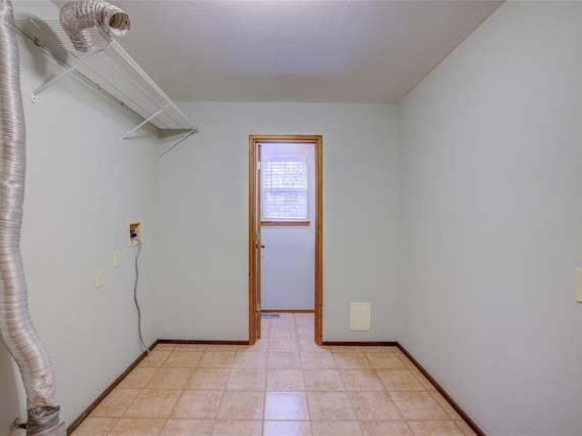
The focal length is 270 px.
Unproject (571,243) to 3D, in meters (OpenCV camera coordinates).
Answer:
(1.11, 0.10, 1.15)

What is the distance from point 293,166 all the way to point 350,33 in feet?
7.28

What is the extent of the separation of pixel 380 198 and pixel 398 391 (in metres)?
1.63

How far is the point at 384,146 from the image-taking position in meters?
2.76

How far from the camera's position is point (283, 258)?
12.2ft

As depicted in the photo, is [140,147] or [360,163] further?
[360,163]

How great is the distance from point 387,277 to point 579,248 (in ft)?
5.62

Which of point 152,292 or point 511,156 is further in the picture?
point 152,292

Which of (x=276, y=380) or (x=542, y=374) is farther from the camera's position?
(x=276, y=380)

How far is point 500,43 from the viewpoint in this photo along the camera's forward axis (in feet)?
4.86

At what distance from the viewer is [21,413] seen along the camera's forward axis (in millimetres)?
1197

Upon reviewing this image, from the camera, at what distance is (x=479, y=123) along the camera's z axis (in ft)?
5.38

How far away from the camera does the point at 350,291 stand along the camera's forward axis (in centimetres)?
274

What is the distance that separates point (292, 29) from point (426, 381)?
8.61 ft

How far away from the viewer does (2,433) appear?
1107 mm

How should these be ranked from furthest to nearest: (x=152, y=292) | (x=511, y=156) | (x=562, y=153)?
(x=152, y=292), (x=511, y=156), (x=562, y=153)

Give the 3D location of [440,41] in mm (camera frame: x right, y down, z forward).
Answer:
(920, -1098, 1750)

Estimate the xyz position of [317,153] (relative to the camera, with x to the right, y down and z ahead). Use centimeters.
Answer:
(25, -65, 274)

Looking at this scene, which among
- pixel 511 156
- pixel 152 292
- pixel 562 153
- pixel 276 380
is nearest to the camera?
pixel 562 153

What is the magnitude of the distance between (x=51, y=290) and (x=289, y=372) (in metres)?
1.73

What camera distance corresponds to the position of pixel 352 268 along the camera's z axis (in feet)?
8.99

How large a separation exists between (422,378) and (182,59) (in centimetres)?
297

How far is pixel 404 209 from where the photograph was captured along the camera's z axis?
2.64 meters
